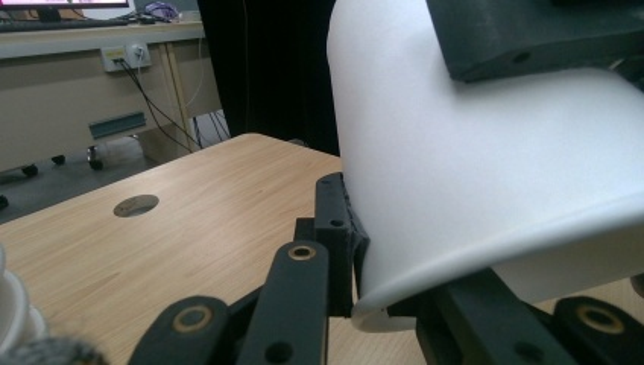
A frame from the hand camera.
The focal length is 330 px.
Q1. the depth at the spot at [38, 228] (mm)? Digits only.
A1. 358

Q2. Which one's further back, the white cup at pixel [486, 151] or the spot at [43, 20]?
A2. spot at [43, 20]

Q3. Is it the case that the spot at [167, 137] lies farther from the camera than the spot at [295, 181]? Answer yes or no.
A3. Yes.

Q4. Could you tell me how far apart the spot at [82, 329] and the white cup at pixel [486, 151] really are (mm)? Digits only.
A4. 300

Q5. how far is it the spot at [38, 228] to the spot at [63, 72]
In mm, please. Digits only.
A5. 1135

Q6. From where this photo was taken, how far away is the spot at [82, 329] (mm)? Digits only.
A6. 244

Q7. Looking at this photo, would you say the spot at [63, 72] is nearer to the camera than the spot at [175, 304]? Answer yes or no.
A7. No.

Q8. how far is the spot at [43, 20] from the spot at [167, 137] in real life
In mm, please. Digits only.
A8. 681

